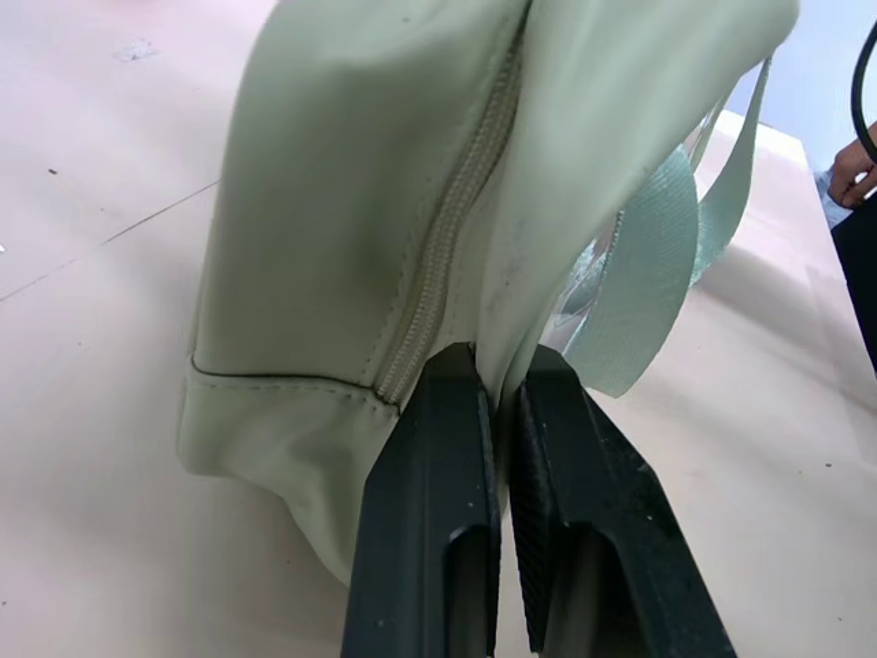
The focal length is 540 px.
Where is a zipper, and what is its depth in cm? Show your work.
Position in the image: (428, 302)
Edge pixels: (389, 401), (520, 42)
Apparent size = sqrt((520 - 389)^2 + (401 - 42)^2) = 382 px
Real size ≈ 7.0 cm
Depth = focal length * real size / apparent size = 540 * 7.0 / 382 = 9.9 cm
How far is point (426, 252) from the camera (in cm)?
9.9
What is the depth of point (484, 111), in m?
0.085
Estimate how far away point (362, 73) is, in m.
0.083
